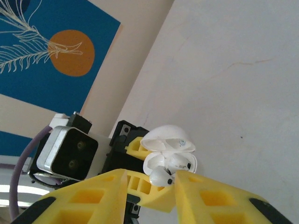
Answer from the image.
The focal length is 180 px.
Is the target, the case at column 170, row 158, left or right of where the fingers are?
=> Right, no doubt.
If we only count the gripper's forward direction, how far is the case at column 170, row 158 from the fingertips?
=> Estimated 0.038m.
